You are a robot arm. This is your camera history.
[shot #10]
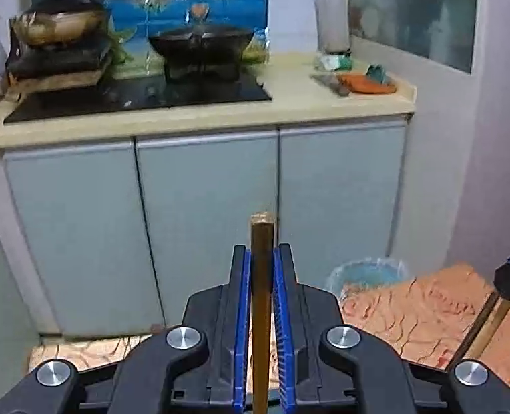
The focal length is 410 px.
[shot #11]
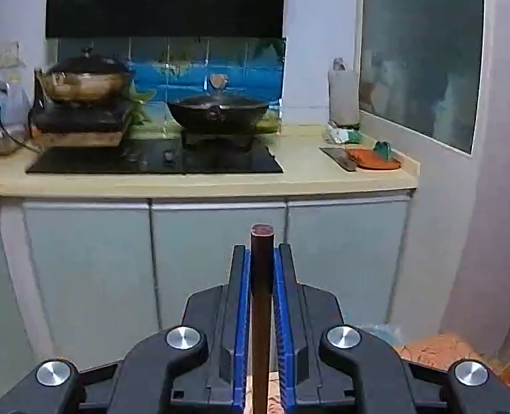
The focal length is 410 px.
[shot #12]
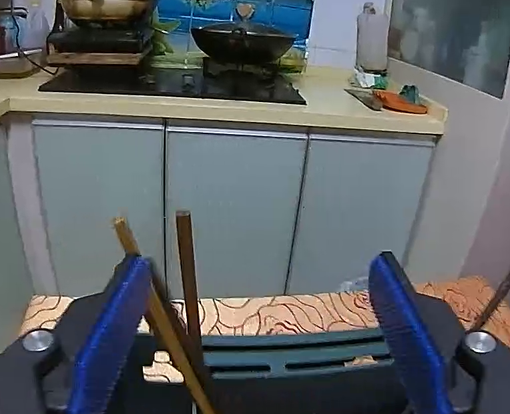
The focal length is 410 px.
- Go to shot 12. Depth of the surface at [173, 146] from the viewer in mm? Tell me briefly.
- It's roughly 1026 mm from the lens.
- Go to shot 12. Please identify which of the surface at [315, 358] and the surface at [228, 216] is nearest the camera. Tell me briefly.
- I'd say the surface at [315, 358].
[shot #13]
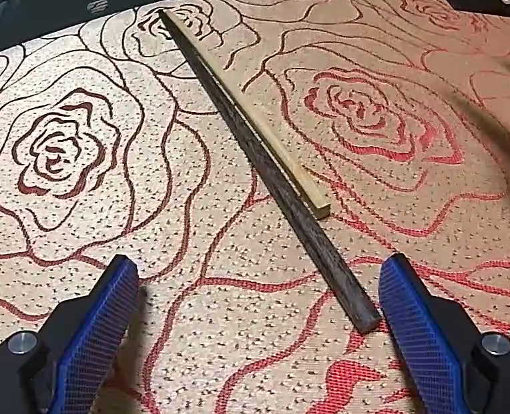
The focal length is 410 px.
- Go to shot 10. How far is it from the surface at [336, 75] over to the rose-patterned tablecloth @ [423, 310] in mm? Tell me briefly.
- Best guess: 899 mm.
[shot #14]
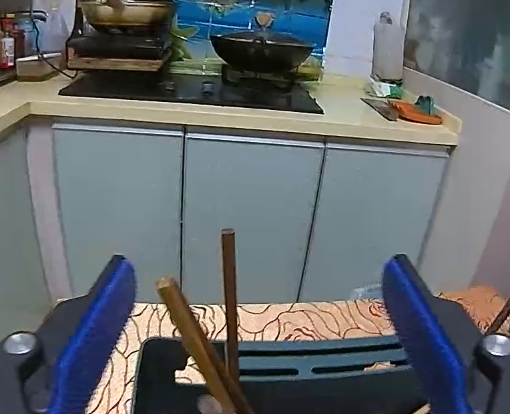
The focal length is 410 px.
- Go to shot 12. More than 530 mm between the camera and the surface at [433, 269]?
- yes
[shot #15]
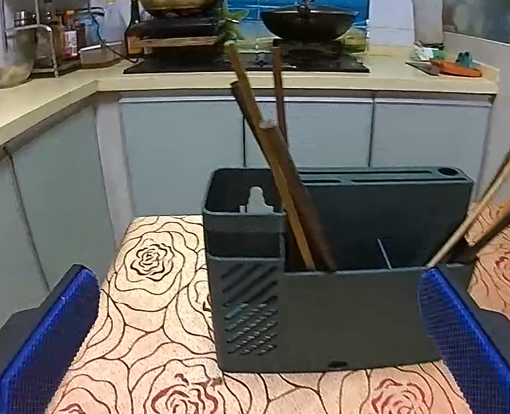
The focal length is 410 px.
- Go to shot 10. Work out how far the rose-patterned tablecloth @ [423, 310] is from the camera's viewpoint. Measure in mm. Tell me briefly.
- It's about 536 mm away.
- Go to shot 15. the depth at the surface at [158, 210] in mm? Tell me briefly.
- It's roughly 1296 mm from the lens.
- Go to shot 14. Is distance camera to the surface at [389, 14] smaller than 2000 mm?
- yes
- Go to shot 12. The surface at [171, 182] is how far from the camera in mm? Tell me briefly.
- Roughly 1074 mm from the viewpoint.
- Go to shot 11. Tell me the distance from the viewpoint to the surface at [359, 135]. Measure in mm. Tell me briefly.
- 1516 mm or so.
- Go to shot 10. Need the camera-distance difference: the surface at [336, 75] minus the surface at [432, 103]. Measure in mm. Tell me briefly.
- It's 254 mm farther away.
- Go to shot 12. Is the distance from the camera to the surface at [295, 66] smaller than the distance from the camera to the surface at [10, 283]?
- no
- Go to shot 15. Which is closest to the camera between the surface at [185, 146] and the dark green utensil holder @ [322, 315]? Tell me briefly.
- The nearer one is the dark green utensil holder @ [322, 315].
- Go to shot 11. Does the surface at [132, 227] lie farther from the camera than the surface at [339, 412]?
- yes
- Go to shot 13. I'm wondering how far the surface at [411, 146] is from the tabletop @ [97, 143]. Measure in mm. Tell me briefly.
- The distance is about 140 mm.
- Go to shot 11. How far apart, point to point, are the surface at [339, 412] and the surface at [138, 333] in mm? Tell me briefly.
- It's about 1259 mm.
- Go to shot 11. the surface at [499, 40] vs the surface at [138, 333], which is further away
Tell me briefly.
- The surface at [138, 333] is further away.
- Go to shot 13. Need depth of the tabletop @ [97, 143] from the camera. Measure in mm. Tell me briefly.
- I'd estimate 178 mm.
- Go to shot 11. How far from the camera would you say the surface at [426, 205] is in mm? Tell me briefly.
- The depth is 1112 mm.
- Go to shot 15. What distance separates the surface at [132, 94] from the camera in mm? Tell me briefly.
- About 1127 mm.
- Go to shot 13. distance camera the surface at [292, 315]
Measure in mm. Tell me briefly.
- That's 123 mm.
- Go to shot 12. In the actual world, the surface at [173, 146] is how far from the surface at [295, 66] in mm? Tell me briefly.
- Approximately 702 mm.
